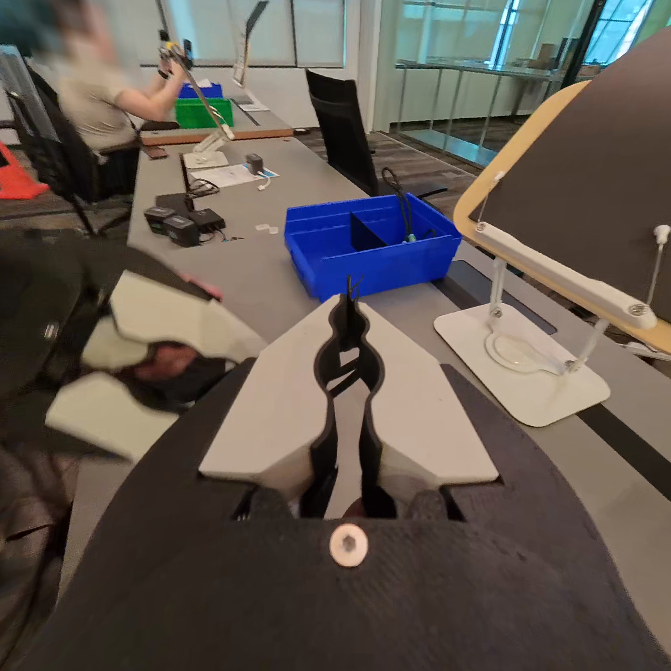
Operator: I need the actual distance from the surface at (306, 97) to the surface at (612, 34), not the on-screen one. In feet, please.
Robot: 13.6 feet.
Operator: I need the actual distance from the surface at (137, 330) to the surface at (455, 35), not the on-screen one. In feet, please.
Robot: 21.9 feet.
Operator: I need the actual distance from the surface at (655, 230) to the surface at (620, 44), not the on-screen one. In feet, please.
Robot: 20.4 feet.
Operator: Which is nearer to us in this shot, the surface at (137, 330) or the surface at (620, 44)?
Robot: The surface at (137, 330).
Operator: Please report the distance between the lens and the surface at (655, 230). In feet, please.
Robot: 0.9 feet.
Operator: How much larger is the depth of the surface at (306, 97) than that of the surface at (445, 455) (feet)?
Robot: 14.5 feet.
